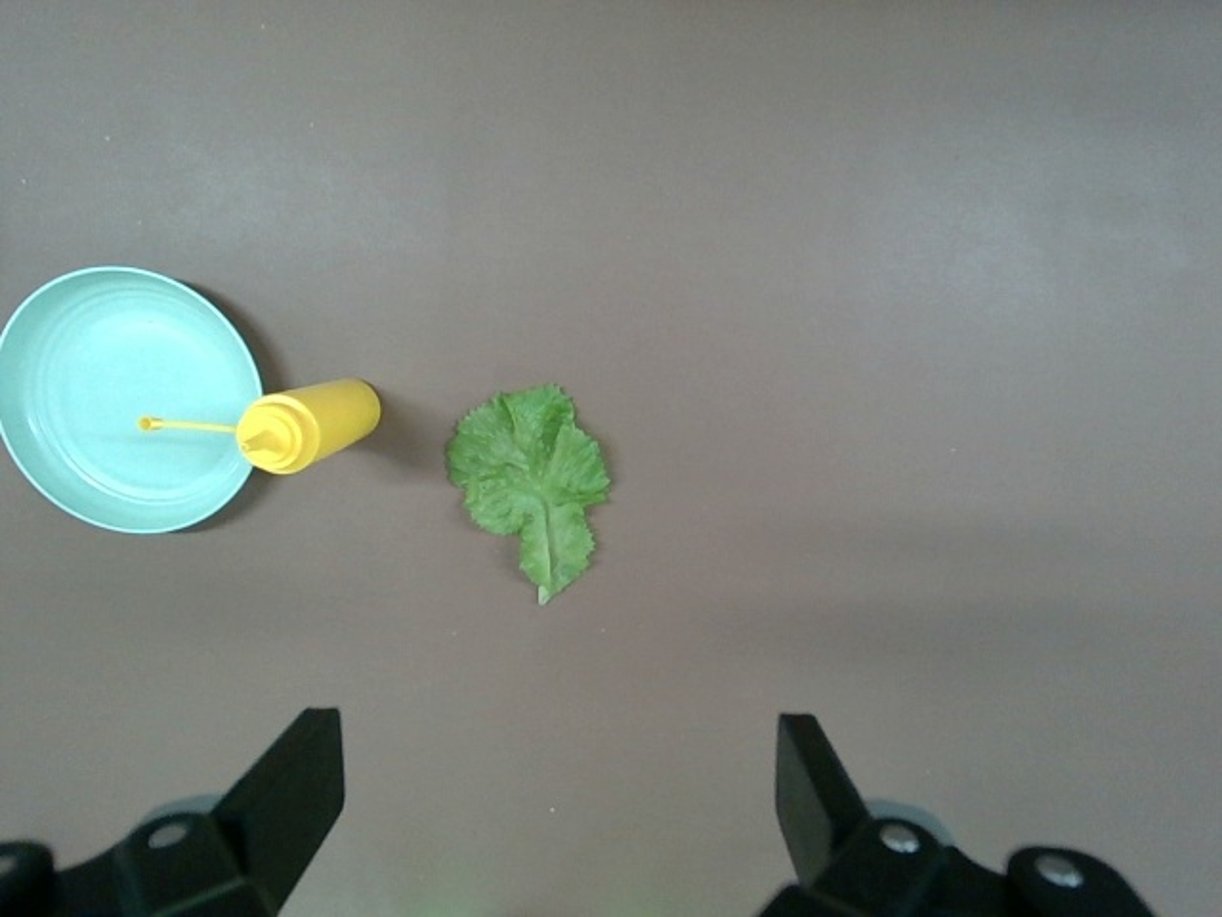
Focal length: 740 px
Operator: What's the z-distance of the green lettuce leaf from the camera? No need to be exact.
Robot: Roughly 22 in
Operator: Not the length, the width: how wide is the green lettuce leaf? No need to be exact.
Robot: Roughly 4 in
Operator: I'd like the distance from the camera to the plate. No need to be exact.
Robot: Roughly 22 in
